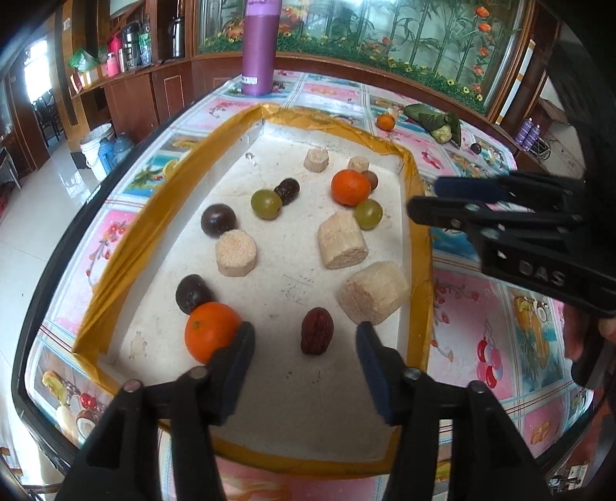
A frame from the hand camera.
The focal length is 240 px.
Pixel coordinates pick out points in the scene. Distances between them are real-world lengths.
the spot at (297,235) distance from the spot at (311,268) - 0.032m.
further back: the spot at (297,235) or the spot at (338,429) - The spot at (297,235).
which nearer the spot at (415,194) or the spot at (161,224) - The spot at (161,224).
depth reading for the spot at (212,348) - 0.110m.
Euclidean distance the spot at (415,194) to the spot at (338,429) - 0.198m.
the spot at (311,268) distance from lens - 0.172m.
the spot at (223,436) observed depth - 0.104m.
